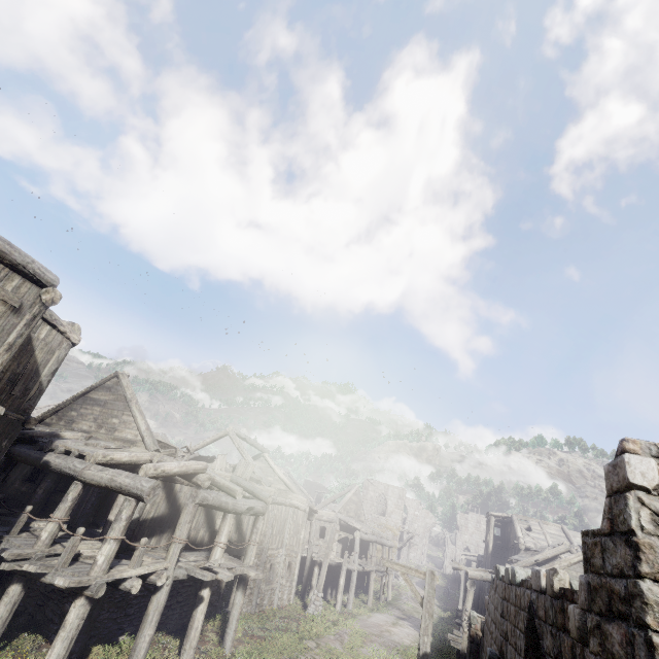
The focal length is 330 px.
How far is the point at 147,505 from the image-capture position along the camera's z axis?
11883mm

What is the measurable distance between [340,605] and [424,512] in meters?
49.2

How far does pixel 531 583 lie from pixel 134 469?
12.7 metres

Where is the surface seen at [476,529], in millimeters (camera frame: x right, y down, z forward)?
(27470, 37494, 61688)

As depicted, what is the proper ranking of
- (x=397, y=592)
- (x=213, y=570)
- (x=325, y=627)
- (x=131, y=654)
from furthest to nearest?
(x=397, y=592)
(x=325, y=627)
(x=213, y=570)
(x=131, y=654)

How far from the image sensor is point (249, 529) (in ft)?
56.7

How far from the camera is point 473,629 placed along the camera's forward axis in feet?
42.7

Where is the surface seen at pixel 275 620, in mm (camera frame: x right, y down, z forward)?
(-2779, 14953, 16938)

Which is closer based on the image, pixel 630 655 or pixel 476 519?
pixel 630 655

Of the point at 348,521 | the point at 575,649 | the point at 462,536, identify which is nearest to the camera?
the point at 575,649

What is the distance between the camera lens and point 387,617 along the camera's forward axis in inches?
990

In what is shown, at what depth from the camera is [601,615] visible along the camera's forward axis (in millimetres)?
3398

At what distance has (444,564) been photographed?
60.1m

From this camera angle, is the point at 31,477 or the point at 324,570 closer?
the point at 31,477

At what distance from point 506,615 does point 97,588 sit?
10378mm

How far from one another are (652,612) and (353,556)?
27484mm

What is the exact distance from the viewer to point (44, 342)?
9.66m

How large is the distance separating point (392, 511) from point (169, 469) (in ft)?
142

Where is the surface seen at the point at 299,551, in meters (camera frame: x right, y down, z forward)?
(-2.03, 14.83, 22.02)

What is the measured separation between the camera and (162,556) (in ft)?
37.2

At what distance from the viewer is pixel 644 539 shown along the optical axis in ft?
9.80

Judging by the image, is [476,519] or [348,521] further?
[476,519]

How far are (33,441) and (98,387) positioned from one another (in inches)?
144
